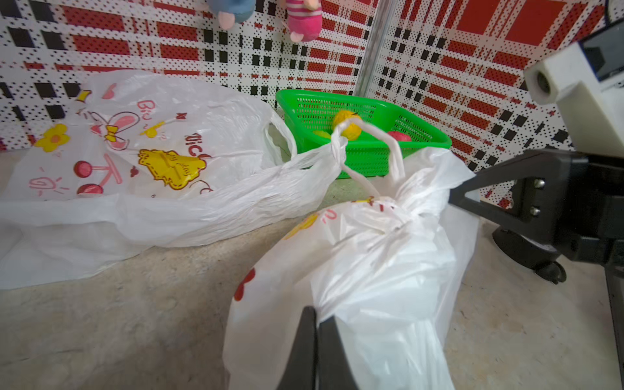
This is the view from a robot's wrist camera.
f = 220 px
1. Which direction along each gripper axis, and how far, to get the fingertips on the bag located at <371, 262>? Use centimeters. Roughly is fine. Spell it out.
Three centimetres right, one centimetre up and two centimetres forward
